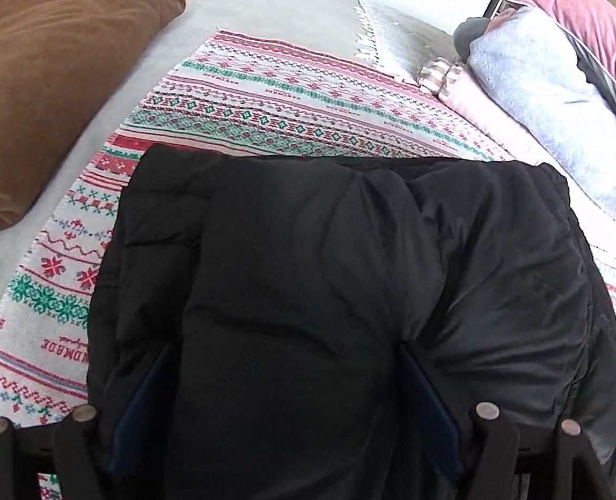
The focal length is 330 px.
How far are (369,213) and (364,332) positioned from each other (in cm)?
4.6

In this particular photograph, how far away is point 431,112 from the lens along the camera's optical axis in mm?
442

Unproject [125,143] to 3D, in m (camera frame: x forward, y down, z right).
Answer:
(0.230, -0.089, -0.146)

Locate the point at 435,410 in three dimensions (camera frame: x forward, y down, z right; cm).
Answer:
(7.7, 4.3, 3.5)

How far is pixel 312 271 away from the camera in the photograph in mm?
113

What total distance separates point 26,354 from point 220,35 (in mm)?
477

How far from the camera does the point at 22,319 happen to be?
13.0cm

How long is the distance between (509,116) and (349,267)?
1.587 feet

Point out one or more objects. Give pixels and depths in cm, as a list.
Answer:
- black padded jacket [349,266]: 11.6 cm
- patterned blanket [273,100]: 32.6 cm

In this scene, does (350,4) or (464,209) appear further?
(350,4)

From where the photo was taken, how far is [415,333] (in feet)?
0.385

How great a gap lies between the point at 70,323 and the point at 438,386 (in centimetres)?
17.8

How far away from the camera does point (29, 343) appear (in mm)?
126

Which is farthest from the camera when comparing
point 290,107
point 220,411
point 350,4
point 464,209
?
point 350,4

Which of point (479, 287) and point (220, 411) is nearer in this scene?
point (220, 411)

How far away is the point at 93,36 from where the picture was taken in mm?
201

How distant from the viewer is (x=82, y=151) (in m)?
0.211

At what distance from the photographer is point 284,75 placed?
0.374 meters
